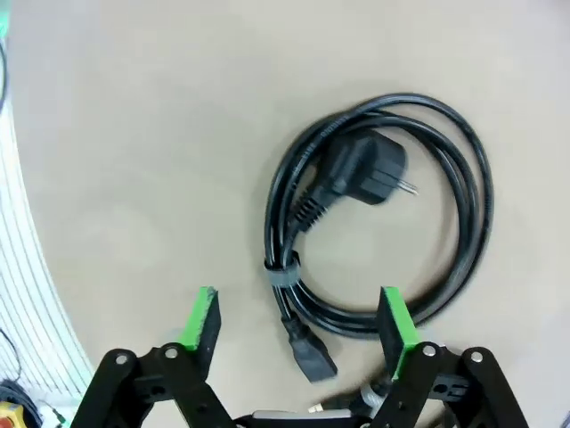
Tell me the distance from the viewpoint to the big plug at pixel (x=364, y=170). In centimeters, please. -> ~15 cm
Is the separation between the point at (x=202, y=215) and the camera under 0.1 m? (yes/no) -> No
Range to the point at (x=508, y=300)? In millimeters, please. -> ~216 mm
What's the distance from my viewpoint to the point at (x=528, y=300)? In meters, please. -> ~0.22 m
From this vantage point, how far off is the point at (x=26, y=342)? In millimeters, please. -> ~412 mm
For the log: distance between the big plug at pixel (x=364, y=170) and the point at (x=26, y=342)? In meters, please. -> ~0.62 m
